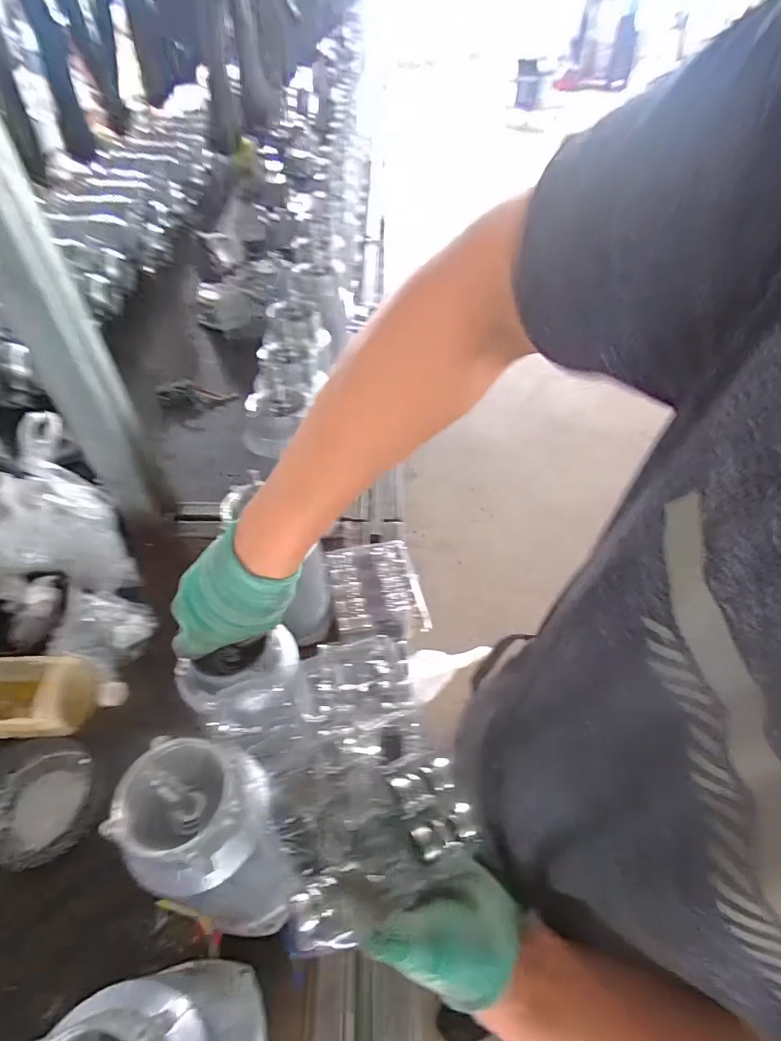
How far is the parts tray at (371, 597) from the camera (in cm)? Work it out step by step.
Endpoints: (390, 540), (405, 643)
Real size: about 15.7 cm
Size in pixels = sqrt((405 - 390)^2 + (643 - 540)^2) = 104 px
Focal length: about 480 px
Depth = focal length * real size / size in pixels = 480 * 15.7 / 104 = 72.5 cm
